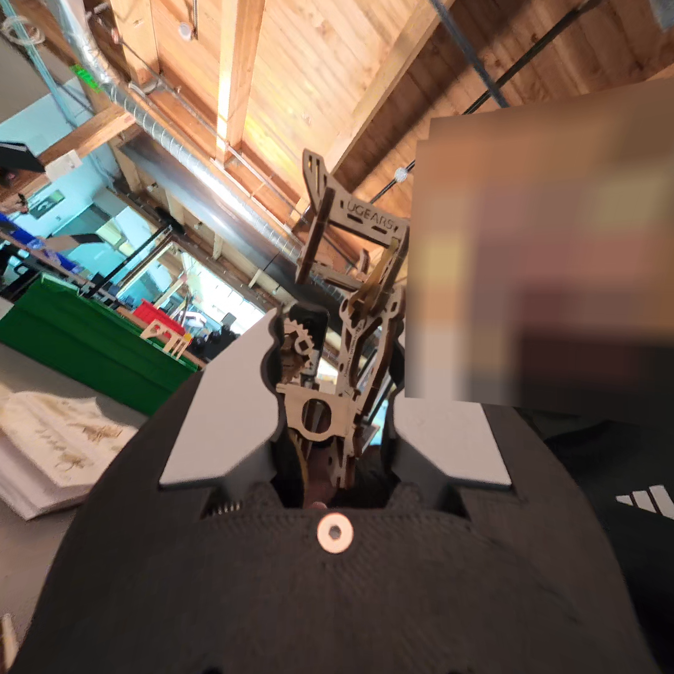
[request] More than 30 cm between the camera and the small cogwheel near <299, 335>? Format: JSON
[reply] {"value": false}
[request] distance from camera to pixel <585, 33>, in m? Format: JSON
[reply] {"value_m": 1.63}
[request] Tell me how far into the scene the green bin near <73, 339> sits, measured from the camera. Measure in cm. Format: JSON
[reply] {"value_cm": 41}
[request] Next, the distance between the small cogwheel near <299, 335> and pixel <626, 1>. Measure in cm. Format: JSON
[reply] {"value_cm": 266}
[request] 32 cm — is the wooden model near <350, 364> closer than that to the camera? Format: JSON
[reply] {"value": true}
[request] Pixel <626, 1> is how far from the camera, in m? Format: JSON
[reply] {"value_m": 1.47}
